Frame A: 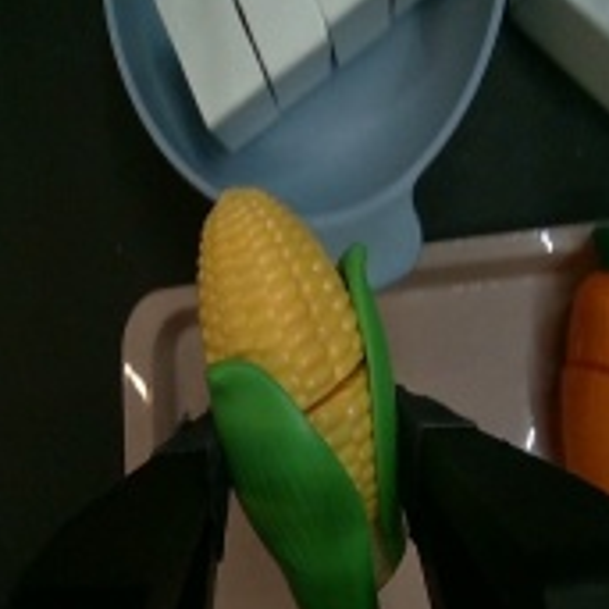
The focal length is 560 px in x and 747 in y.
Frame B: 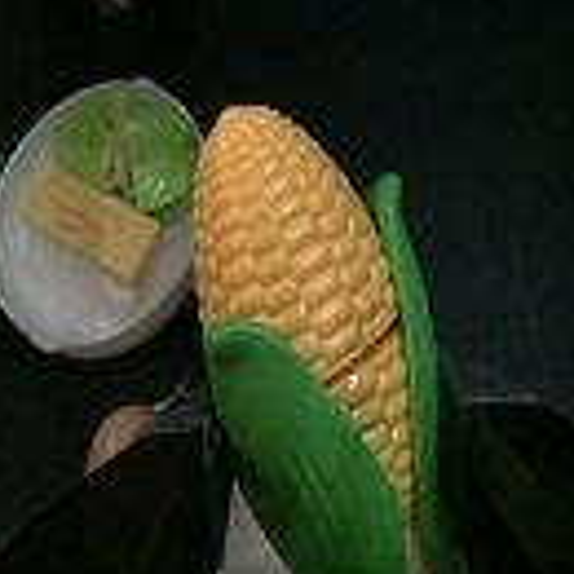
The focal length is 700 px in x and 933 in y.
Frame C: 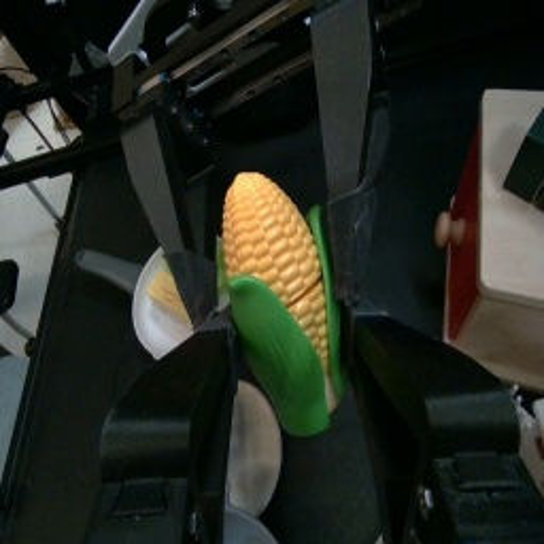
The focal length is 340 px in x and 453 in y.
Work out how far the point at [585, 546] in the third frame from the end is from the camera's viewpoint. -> 7.6 centimeters
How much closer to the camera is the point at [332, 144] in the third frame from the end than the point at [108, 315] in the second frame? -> 19.1 centimeters
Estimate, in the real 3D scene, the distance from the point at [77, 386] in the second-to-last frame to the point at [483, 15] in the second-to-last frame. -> 33.7 centimeters
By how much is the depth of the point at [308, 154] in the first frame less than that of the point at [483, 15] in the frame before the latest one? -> 23.8 centimeters
